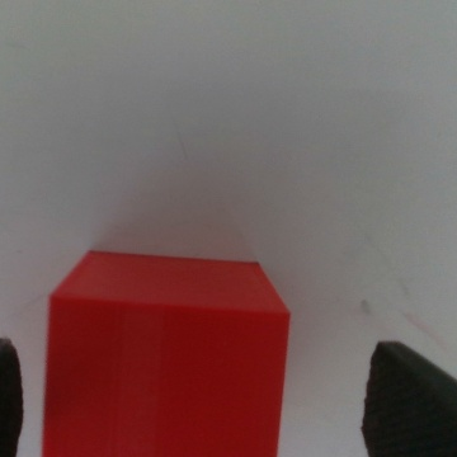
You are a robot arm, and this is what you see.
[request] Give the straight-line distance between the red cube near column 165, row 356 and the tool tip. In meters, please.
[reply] Around 0.008 m to the red cube near column 165, row 356.
